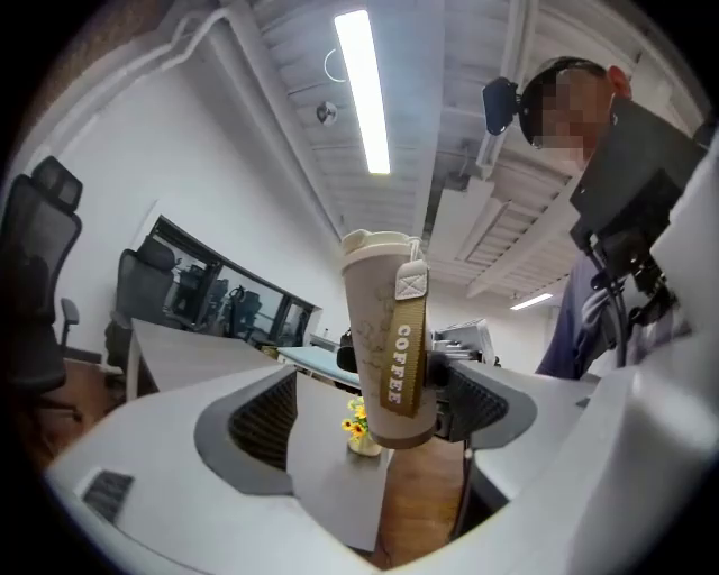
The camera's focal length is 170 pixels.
Is the surface at (508, 363) farther from the camera than the surface at (284, 182), or is it the other way around?
[1] the surface at (508, 363) [2] the surface at (284, 182)
Answer: 1
The surface at (252, 308) — depth?
[1] 0.8 m [2] 0.4 m [3] 2.3 m [4] 1.3 m
Answer: 3
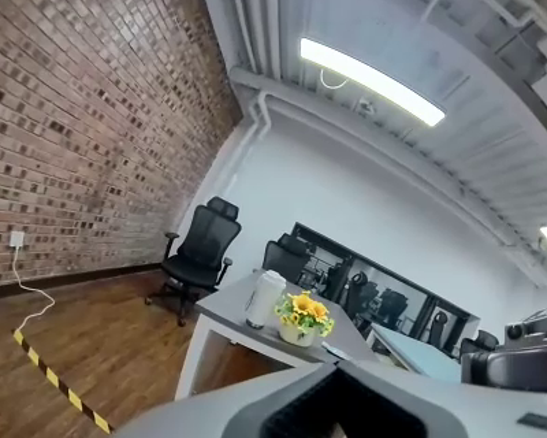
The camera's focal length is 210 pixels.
Is the surface at (235, 352) farther from the camera than the cup at (270, 297), or is it the other way around?
[1] the surface at (235, 352) [2] the cup at (270, 297)
Answer: 1
The surface at (300, 244) — depth?
[1] 4.0 m [2] 2.4 m [3] 6.6 m
Answer: 2
